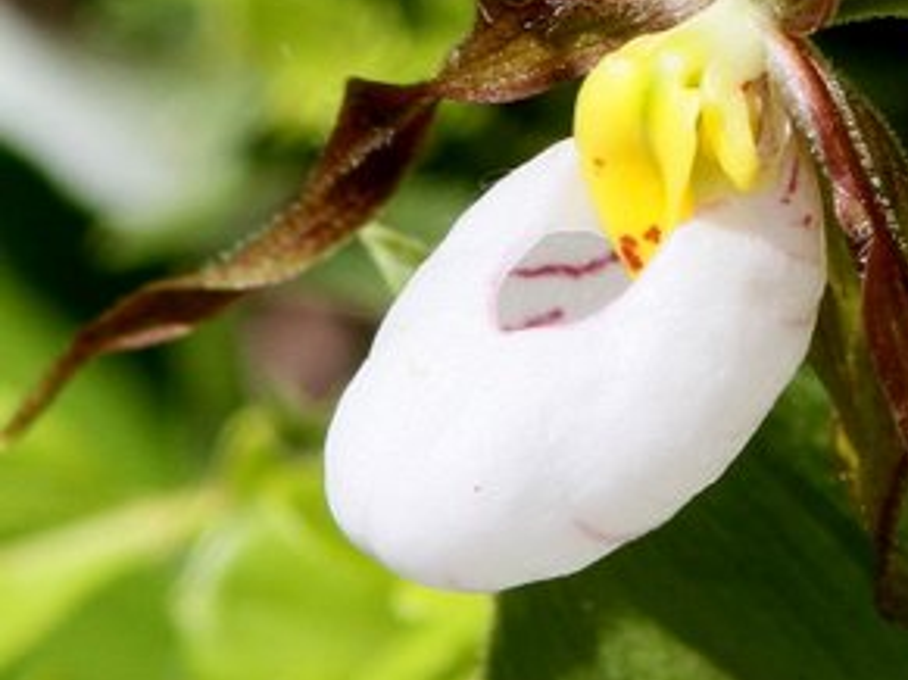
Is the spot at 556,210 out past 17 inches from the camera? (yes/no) No.
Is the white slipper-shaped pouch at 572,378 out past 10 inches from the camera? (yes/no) No.
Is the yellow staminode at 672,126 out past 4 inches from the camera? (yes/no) Yes.
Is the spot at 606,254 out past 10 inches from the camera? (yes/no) No.
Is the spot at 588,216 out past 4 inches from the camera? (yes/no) Yes.
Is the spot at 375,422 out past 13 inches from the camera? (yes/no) No.
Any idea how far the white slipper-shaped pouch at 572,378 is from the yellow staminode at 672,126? ~0.5 inches
